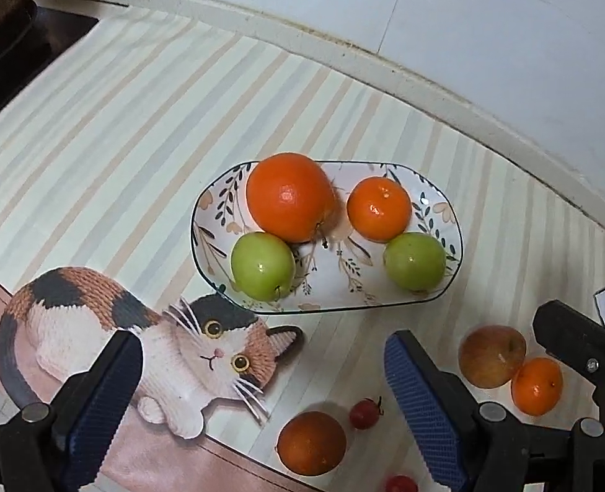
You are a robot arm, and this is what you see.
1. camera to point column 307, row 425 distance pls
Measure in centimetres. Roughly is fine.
27 centimeters
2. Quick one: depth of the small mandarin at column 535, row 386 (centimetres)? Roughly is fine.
32 centimeters
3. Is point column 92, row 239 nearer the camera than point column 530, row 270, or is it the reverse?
Point column 92, row 239
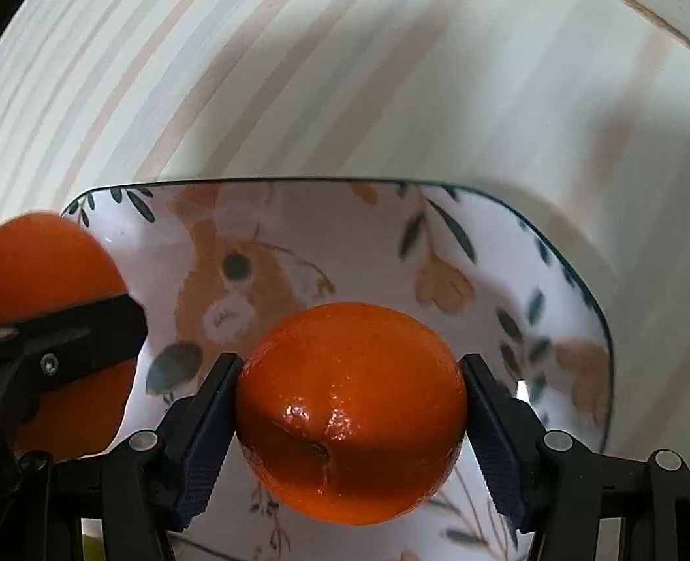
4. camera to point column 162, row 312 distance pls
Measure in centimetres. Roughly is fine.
15 centimeters
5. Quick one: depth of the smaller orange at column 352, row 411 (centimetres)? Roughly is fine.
8 centimeters
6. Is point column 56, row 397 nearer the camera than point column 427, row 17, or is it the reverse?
Point column 56, row 397
